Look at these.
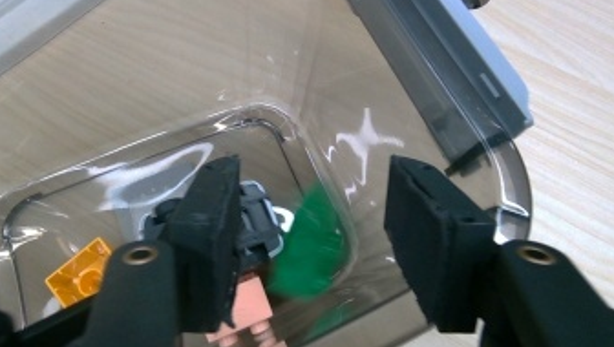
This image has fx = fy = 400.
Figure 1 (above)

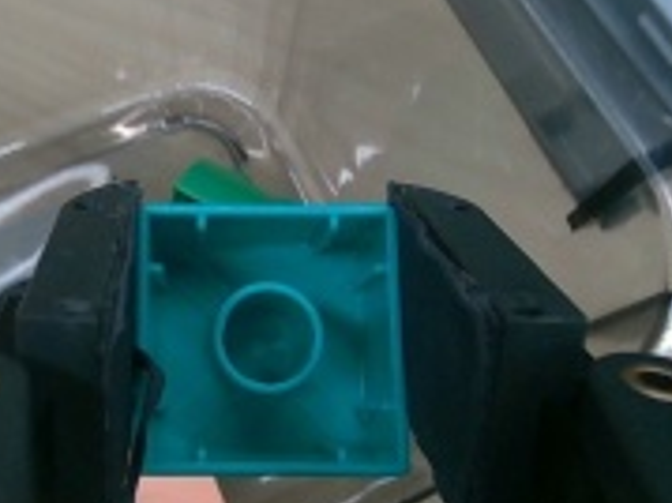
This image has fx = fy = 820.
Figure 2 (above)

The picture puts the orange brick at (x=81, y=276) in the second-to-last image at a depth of 18.9 centimetres.
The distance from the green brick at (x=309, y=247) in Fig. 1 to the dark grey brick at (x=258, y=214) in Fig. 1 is 4.9 centimetres.
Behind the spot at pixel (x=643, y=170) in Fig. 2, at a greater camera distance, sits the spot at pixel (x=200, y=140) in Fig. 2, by 13.2 centimetres.
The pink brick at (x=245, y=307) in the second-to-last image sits 18.3 centimetres from the camera.
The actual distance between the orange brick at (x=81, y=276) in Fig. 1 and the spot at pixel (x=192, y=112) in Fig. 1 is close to 11.8 centimetres.
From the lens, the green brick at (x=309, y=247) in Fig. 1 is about 23.1 centimetres away.
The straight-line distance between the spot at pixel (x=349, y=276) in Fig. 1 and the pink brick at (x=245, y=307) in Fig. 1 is 6.9 centimetres.
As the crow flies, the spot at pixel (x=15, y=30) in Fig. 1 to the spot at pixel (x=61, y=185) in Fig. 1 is 11.6 centimetres.
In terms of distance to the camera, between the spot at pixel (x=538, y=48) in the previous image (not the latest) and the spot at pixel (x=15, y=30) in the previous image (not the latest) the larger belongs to the spot at pixel (x=538, y=48) in the previous image (not the latest).
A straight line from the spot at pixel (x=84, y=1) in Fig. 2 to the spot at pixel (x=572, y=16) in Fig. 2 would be 13.8 centimetres long.
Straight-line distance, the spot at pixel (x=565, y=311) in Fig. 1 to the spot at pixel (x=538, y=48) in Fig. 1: 30.2 centimetres.
